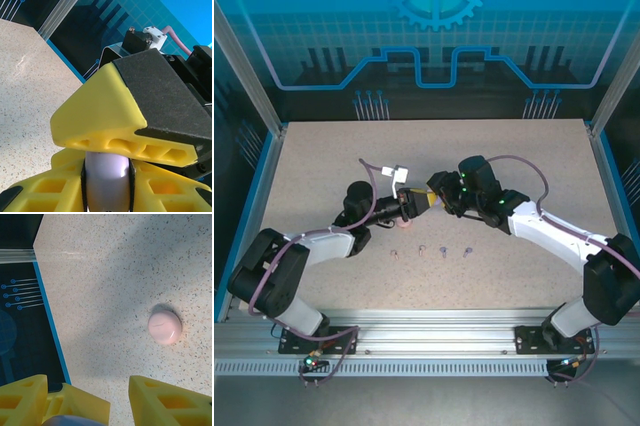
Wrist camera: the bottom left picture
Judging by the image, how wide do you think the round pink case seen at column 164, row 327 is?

Just about 4.5 centimeters.

